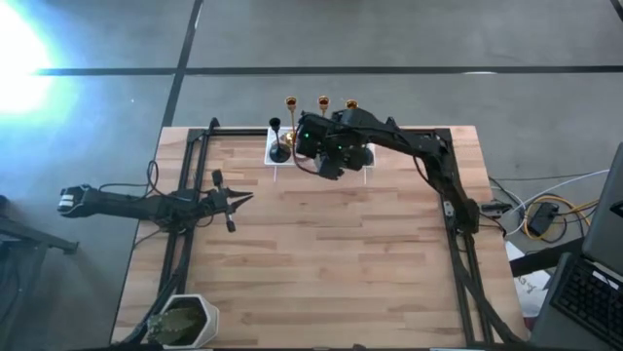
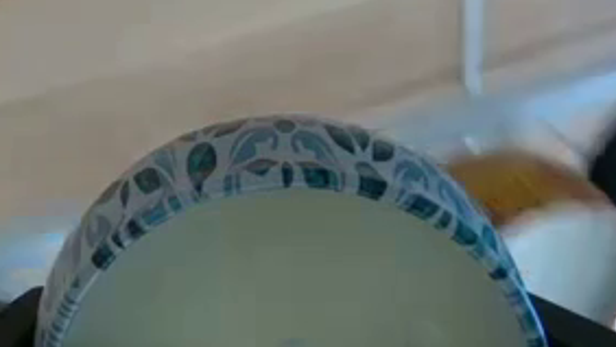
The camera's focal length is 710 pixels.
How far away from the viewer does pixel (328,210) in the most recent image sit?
9 cm
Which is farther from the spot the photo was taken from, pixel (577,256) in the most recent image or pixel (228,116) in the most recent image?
pixel (228,116) in the most recent image
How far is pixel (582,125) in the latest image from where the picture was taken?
20 cm
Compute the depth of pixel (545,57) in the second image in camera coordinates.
37 cm
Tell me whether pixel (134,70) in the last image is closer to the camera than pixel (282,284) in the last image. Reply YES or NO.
NO
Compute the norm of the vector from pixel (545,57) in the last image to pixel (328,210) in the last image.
31 cm
